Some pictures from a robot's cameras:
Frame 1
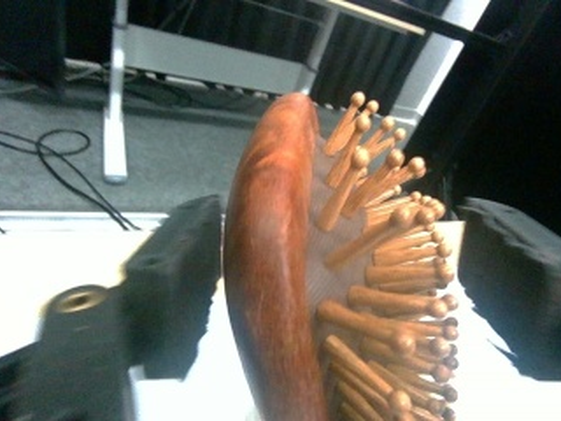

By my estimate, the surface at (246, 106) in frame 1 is 6.7 ft from the camera.
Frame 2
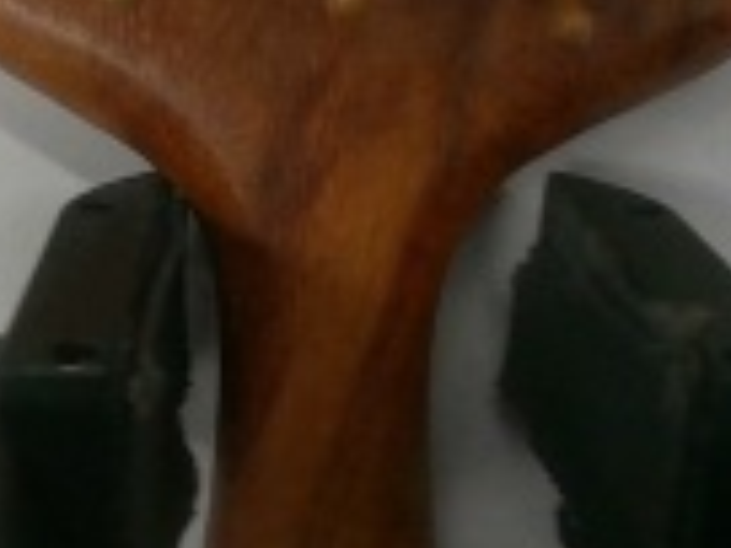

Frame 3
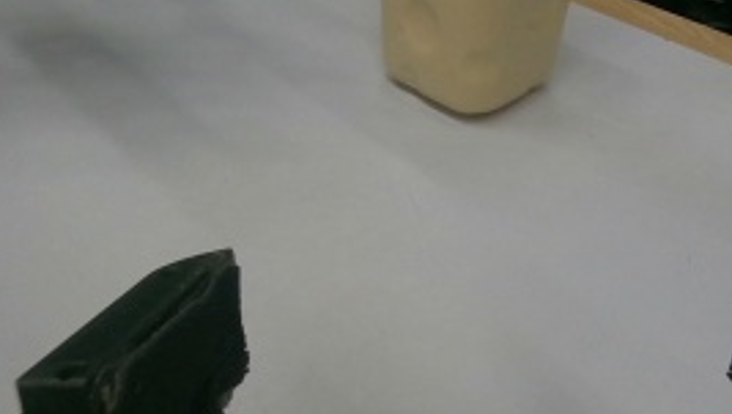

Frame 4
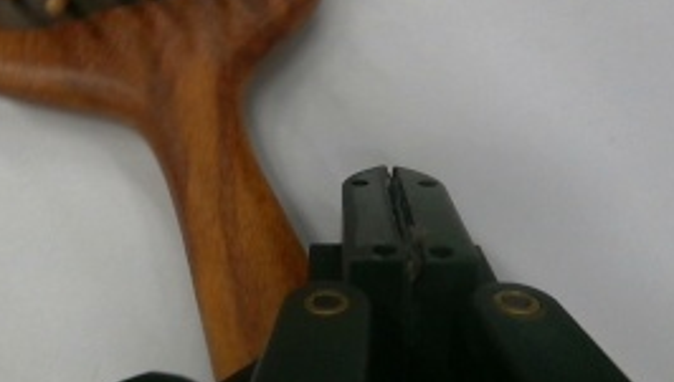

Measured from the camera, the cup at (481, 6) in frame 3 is 0.9 ft away.
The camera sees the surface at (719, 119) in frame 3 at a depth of 1.1 ft.
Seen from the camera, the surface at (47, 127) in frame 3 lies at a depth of 1.1 ft.
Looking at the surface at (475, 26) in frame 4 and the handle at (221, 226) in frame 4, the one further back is the surface at (475, 26) in frame 4.
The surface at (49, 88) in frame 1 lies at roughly 4.6 ft from the camera.
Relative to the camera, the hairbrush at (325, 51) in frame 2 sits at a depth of 0.3 ft.
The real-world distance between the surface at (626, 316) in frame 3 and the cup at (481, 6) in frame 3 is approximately 0.5 ft.
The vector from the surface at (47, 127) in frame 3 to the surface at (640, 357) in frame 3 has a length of 1.0 ft.
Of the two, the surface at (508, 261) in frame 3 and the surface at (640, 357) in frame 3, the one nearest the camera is the surface at (640, 357) in frame 3.
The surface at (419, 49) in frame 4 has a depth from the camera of 0.4 ft.
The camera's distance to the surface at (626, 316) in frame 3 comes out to 0.7 ft.
